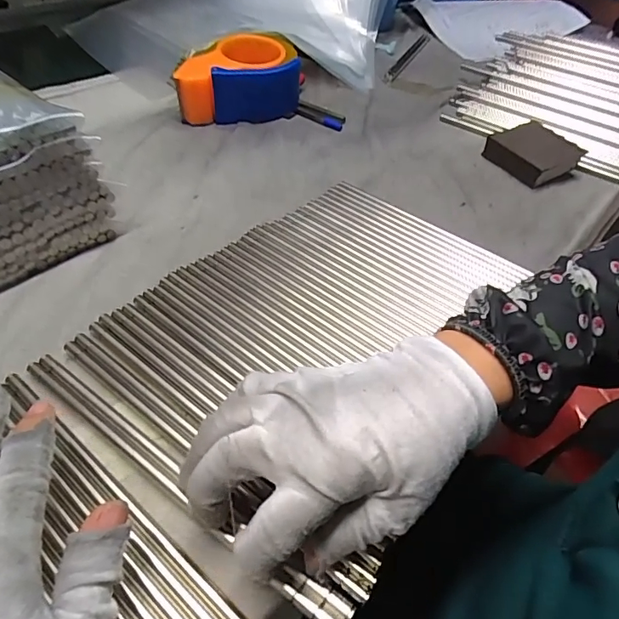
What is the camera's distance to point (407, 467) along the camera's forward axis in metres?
0.204

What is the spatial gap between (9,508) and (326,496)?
125mm

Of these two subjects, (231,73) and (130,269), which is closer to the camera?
(130,269)

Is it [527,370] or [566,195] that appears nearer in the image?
[527,370]

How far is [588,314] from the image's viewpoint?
24.2cm

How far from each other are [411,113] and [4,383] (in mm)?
522

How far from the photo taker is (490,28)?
0.802 metres

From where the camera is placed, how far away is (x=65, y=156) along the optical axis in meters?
0.325

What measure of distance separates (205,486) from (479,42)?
34.11 inches

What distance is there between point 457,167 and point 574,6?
1.627 feet

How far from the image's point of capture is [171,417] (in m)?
0.277

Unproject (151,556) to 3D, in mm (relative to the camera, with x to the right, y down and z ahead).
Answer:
(-73, 115, 221)

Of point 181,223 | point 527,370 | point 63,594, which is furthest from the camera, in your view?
point 181,223

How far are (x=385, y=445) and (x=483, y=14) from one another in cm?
87.8

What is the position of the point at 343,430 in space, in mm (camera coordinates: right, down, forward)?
(15, 53, 207)

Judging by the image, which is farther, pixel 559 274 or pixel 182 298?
pixel 182 298

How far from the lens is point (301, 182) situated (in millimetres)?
465

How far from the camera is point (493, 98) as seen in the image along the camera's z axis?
24.39 inches

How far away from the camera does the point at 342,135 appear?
0.545 meters

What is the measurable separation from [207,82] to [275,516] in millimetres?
454

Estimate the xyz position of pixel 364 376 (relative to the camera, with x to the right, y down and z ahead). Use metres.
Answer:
(0.027, 0.033, 0.236)

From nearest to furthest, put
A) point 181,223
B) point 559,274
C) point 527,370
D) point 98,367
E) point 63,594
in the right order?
point 63,594 < point 527,370 < point 559,274 < point 98,367 < point 181,223

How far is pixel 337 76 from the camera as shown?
0.631 m
